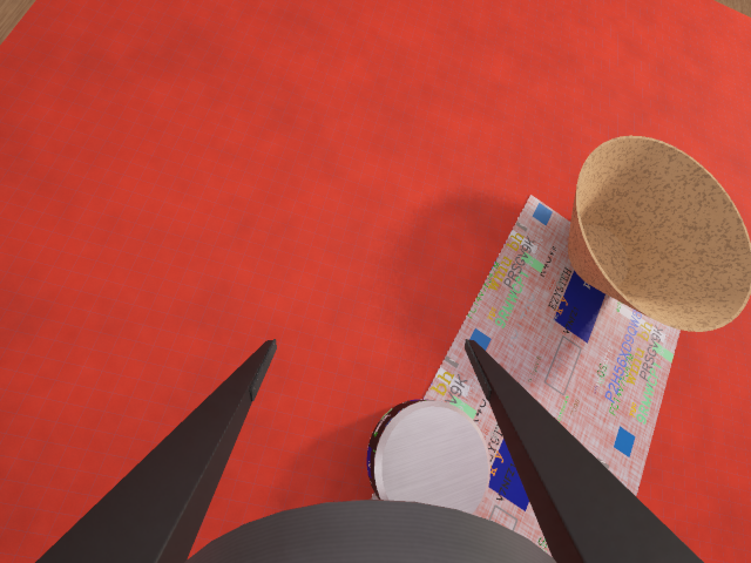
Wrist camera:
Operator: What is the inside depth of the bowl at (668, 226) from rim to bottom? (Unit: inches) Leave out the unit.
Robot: 3
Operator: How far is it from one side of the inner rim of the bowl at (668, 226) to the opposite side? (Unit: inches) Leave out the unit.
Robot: 7
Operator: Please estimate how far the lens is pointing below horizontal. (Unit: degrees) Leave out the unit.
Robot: 70
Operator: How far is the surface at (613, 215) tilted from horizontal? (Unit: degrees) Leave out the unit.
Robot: 54
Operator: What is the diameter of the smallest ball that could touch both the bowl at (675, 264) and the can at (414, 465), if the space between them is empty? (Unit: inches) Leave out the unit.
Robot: 6
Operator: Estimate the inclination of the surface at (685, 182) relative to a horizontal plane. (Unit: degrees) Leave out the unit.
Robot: 55
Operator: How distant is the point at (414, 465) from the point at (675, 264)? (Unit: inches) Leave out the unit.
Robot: 12
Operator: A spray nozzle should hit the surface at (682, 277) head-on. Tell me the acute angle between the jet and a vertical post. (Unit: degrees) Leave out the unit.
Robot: 54
